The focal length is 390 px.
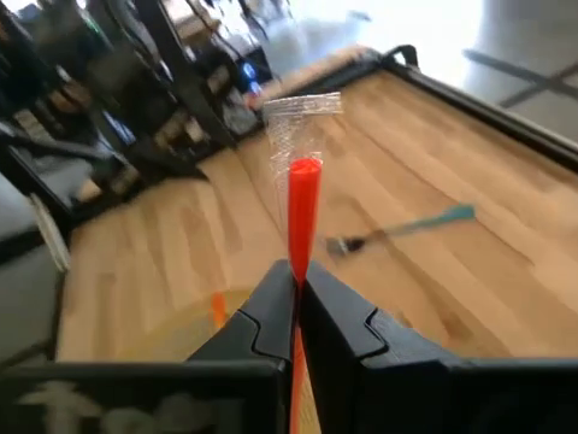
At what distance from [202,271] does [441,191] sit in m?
0.355

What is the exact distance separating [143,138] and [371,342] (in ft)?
1.157

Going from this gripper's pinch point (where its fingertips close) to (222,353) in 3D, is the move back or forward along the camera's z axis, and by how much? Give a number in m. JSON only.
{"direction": "back", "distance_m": 0.050}

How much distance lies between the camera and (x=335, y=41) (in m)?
3.145

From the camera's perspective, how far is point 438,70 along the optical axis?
234.7 cm

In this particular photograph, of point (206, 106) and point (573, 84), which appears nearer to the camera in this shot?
point (206, 106)

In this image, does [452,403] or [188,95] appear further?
[188,95]

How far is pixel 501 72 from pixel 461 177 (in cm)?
195.8

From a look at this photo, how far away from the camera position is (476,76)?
218.5cm

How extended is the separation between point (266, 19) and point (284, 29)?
18.70 inches

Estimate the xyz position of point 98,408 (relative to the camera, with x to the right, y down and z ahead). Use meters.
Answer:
(-0.017, 0.017, 0.033)

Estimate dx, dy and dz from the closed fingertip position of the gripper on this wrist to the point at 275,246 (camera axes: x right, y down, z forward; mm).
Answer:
(-25, 25, 460)

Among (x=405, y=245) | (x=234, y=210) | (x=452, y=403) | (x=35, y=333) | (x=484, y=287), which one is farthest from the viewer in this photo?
(x=35, y=333)

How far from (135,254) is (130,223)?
0.314 feet

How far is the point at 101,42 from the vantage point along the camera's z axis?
36.8cm

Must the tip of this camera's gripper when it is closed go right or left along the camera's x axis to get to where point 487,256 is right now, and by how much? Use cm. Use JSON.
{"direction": "right", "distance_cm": 21.8}

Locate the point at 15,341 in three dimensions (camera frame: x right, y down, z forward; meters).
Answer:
(-1.337, 0.608, 1.827)

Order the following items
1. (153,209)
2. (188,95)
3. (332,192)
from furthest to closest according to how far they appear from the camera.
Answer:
(153,209) > (332,192) > (188,95)

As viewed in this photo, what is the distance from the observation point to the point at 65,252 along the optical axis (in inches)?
28.13

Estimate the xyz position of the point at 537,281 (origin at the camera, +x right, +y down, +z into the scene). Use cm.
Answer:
(25.4, 6.6, 41.4)

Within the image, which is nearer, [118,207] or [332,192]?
[332,192]

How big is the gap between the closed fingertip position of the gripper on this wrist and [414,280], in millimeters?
380

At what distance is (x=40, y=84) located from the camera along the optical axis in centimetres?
164.1

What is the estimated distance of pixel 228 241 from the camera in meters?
0.608

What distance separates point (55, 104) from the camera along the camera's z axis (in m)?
1.619

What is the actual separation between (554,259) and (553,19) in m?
2.553

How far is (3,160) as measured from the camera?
65.5 cm
